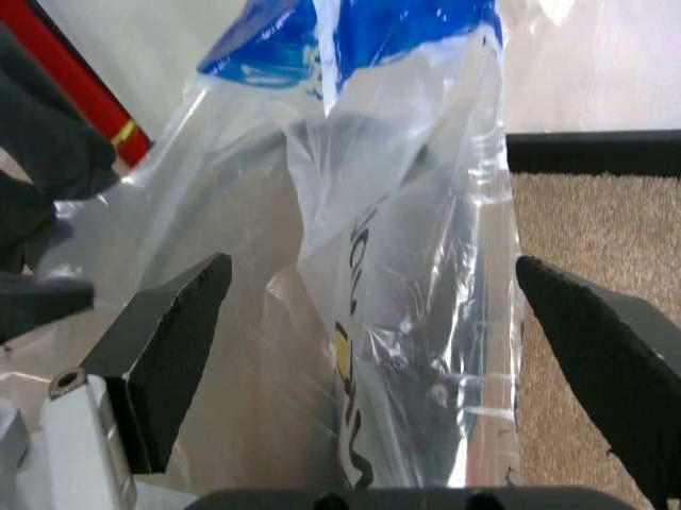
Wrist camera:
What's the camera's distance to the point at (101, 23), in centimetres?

Its depth is about 63.1 cm.

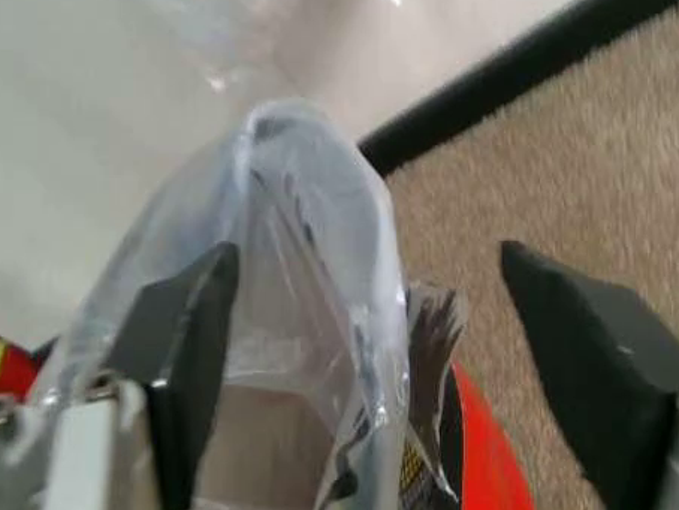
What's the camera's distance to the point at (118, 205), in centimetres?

Its depth is about 59.5 cm.

